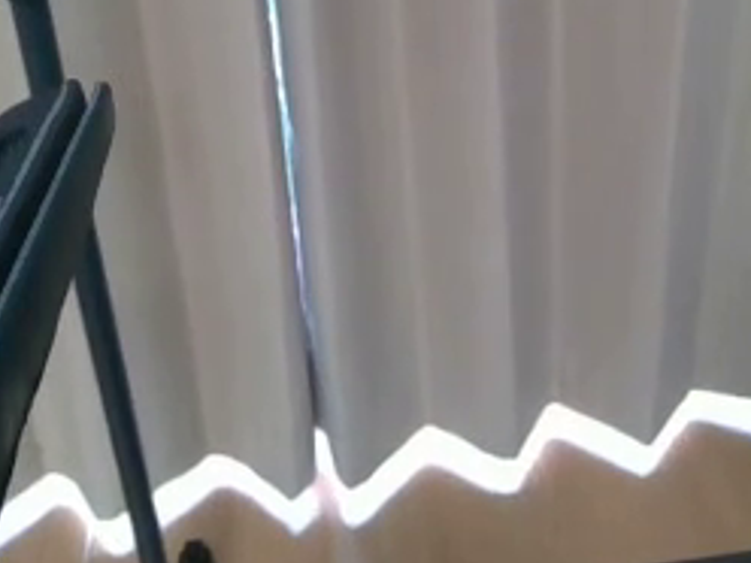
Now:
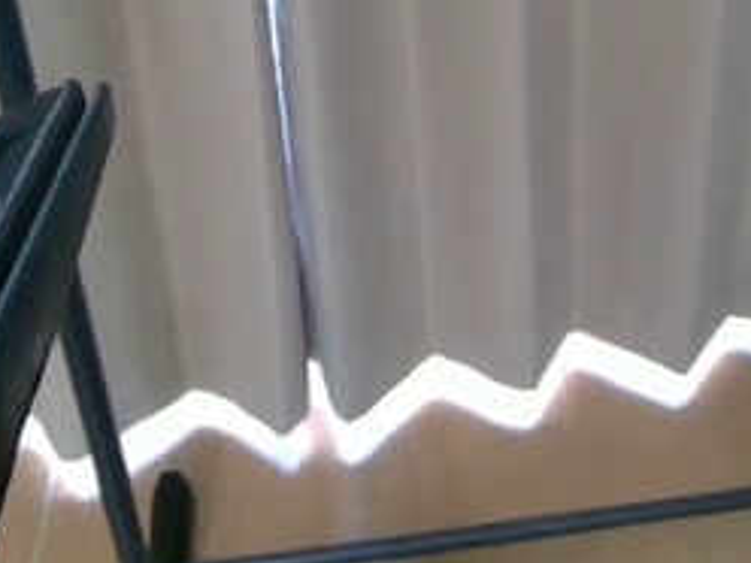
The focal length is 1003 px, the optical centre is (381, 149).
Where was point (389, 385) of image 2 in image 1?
[387, 453]
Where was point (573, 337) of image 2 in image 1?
[551, 408]
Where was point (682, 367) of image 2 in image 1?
[648, 438]
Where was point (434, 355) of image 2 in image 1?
[427, 425]
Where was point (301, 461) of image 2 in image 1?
[309, 525]
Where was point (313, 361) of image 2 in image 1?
[319, 429]
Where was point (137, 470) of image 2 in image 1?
[166, 529]
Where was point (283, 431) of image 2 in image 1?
[292, 495]
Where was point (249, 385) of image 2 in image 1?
[263, 450]
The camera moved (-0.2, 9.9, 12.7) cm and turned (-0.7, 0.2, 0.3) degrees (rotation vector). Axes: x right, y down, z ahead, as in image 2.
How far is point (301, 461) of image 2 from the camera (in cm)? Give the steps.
In image 1: (309, 525)
Lens distortion: small
Without the rotation = (309, 525) rotated by (0.7, -0.2, -0.3) degrees = (308, 512)
Disparity in y = 512 - 461 = 51 px
Pixels from centre = 512 - 149 = 363 px
Depth = (focal length * move down - pixels from centre * move ahead) / disparity = (1003 * 9.9 - 363 * 12.7) / 51 = (9929.7 - 4610.1) / 51 = 5319.6 / 51 = 104.3 cm
